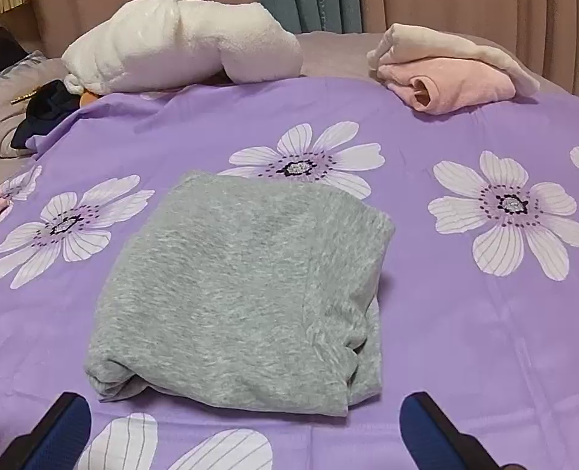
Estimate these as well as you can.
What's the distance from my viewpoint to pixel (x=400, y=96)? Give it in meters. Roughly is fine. 0.59 meters
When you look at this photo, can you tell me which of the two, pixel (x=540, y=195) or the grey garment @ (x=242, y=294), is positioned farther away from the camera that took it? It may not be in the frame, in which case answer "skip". Pixel (x=540, y=195)
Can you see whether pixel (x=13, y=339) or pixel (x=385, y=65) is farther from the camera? Pixel (x=385, y=65)
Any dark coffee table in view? No
